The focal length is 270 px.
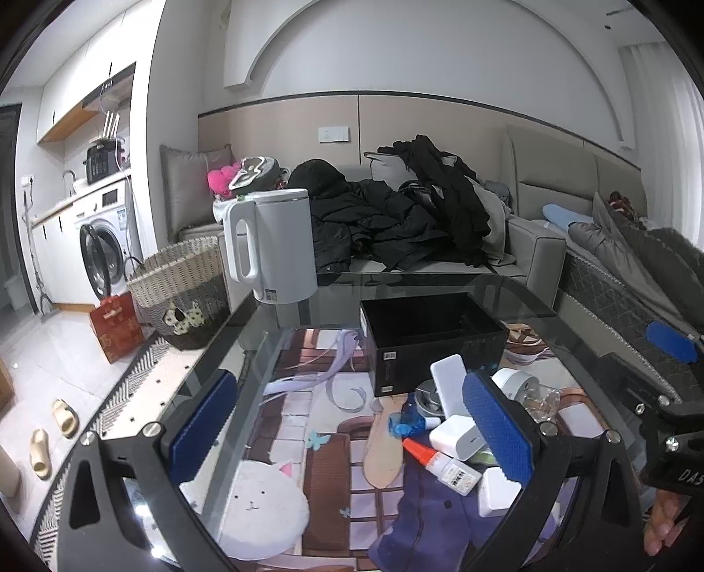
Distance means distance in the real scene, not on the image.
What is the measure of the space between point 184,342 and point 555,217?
1.969 m

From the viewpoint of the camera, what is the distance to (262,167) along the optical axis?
1238mm

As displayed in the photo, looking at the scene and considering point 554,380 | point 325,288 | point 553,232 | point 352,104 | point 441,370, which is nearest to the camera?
point 441,370

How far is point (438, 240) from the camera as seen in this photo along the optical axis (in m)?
0.969

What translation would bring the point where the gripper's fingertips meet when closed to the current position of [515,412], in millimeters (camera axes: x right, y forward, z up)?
(55, -60, -5)

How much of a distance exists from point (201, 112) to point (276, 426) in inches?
73.80

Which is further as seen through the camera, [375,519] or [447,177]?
[447,177]

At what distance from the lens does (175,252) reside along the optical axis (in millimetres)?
1117

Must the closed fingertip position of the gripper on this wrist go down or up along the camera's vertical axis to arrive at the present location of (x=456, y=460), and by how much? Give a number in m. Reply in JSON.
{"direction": "down", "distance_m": 0.114}

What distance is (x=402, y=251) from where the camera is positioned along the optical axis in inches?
37.18

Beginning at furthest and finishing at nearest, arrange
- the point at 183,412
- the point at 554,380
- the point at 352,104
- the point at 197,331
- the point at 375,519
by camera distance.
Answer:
the point at 352,104
the point at 197,331
the point at 554,380
the point at 375,519
the point at 183,412

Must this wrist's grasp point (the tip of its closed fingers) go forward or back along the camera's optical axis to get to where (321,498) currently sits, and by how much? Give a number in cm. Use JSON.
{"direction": "forward", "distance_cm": 5.5}

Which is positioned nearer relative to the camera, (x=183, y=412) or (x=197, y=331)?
(x=183, y=412)

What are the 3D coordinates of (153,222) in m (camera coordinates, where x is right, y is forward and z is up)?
(-0.967, 1.037, 0.344)

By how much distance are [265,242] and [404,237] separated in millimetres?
608

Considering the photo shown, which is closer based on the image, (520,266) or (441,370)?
(441,370)

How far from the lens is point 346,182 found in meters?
1.207

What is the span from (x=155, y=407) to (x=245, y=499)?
846 millimetres

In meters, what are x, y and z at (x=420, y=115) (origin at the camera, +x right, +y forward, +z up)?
(0.406, 1.273, 1.019)

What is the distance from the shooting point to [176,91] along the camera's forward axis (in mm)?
959

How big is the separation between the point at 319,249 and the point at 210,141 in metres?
1.176

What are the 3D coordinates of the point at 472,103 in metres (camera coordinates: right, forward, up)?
(0.739, 1.217, 1.143)

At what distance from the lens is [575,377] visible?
284 millimetres

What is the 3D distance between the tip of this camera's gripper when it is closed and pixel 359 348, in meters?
0.268

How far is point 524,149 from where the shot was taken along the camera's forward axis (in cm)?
119.7

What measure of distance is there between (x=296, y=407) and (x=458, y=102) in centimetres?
172.2

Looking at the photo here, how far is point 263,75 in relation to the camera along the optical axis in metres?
1.197
